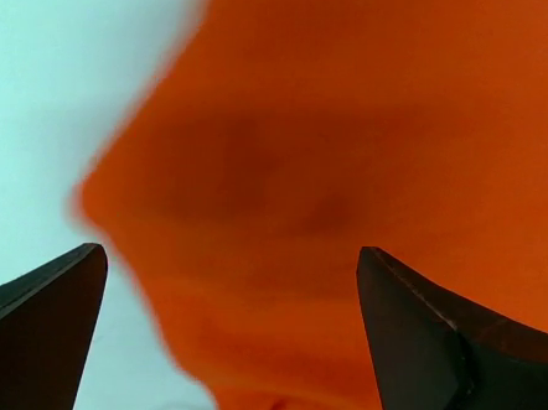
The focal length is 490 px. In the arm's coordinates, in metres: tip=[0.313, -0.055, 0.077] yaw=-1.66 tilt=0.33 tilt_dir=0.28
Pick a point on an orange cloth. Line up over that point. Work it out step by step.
Orange cloth: at (413, 79)
Going straight down, the gripper lands at: (254, 156)
Gap right in the picture ≈ 0.058 m
Gap up in the picture ≈ 0.037 m
Picture right, in the arm's axes = (cos(yaw), sin(yaw)) = (cos(-1.66), sin(-1.66)) = (-0.089, -0.996)
Picture up, in the arm's axes = (-sin(yaw), cos(yaw)) = (0.996, -0.089)
Move = gap right × picture right + gap up × picture up = 0.058 × (-0.089, -0.996) + 0.037 × (0.996, -0.089) = (0.032, -0.061) m
New position = tip + move = (0.313, -0.055) + (0.032, -0.061) = (0.345, -0.116) m
Distance to move = √(0.032² + (-0.061)²) = 0.069 m
Lined up already (within 0.02 m)? 0.069 ≥ 0.02, so no
